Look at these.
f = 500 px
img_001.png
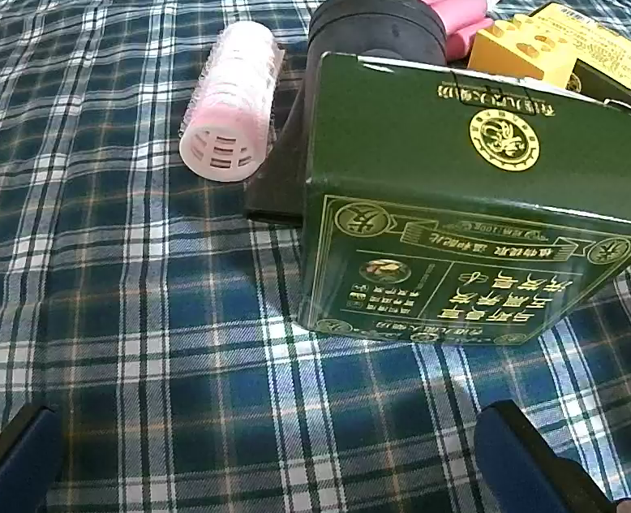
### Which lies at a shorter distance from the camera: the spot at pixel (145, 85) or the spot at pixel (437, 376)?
The spot at pixel (437, 376).

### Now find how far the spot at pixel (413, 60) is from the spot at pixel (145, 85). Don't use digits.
One hundred fifteen millimetres.

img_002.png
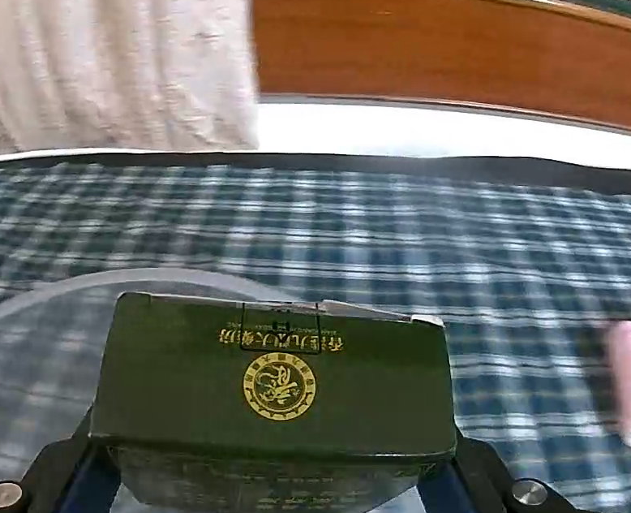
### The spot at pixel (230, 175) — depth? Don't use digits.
Four hundred fourteen millimetres.

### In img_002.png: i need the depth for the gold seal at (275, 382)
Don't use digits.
Eighty-six millimetres.

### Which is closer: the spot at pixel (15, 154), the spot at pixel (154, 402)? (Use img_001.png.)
The spot at pixel (154, 402).

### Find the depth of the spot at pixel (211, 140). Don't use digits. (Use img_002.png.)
Four hundred fifty millimetres.

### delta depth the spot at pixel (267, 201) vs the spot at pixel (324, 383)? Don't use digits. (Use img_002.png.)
Two hundred eighty-nine millimetres.

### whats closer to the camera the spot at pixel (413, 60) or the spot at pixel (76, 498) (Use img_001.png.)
The spot at pixel (76, 498).

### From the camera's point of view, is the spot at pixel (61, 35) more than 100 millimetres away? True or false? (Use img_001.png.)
True.

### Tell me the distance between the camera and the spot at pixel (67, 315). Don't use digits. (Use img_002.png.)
Two hundred forty-two millimetres.

